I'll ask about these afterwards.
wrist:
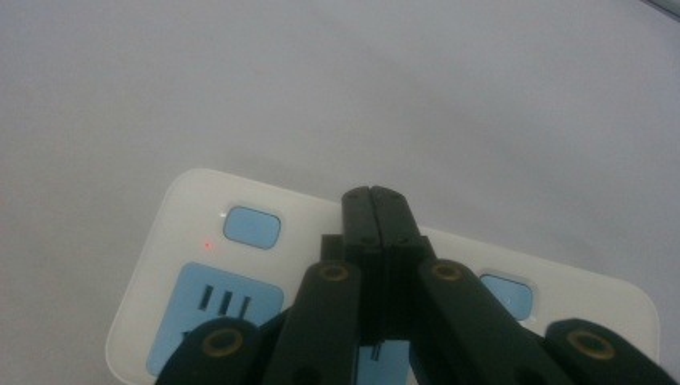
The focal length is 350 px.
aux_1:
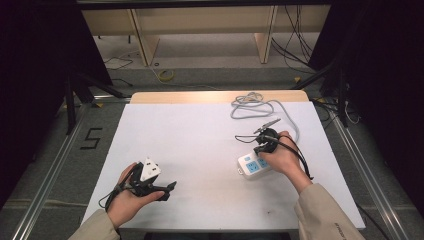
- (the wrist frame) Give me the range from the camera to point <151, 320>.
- 106 mm
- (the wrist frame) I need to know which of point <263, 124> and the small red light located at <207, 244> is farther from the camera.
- point <263, 124>
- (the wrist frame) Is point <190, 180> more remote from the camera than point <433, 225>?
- no
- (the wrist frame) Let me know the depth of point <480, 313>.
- 60 mm
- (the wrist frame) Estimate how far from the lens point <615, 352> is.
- 53 mm
